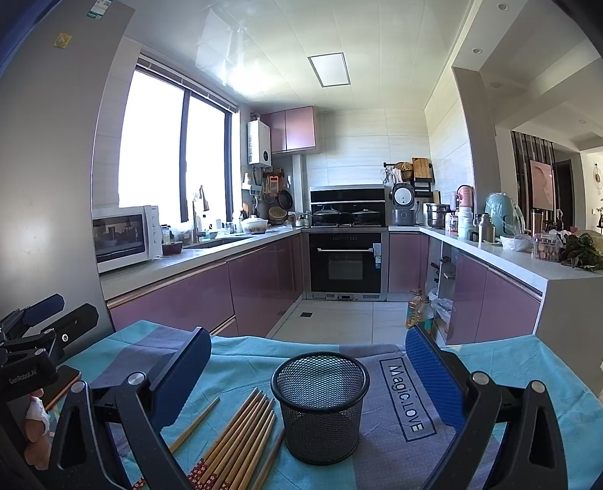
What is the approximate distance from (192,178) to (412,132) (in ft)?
8.672

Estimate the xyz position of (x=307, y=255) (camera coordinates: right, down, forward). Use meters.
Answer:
(0.064, 0.111, 2.632)

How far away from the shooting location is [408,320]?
1.773m

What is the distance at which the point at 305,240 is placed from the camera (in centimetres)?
261.8

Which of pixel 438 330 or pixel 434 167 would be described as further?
pixel 434 167

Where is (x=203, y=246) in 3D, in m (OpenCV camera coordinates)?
(-0.691, 0.003, 1.590)

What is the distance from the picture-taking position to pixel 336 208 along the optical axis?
282.3 centimetres

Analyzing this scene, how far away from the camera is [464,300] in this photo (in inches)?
40.85

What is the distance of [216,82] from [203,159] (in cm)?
80.2

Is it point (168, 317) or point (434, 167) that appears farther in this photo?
point (434, 167)

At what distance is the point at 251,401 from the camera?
0.833 feet

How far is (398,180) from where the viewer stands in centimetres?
270.2

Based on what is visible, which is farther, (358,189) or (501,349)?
(358,189)

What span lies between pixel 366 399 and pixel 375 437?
0.067 meters

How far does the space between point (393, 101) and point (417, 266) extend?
2.014m

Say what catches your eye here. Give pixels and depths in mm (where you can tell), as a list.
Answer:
- mesh cup [321, 402]
- chopsticks [235, 445]: 179 mm
- cloth-covered desk [500, 367]: 238 mm

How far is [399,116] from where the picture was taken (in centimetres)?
264.8

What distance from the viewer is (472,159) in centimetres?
140.2
